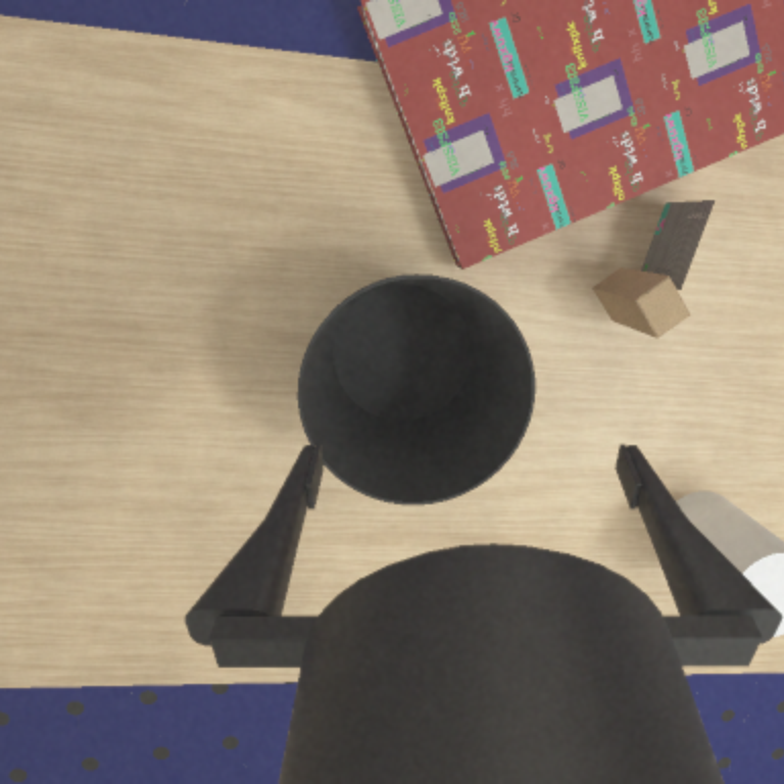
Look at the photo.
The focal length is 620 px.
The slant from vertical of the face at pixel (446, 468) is 6°.
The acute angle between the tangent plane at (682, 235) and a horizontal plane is 90°.
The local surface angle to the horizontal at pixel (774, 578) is 0°.
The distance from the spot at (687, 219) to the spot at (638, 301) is 2.4 in.
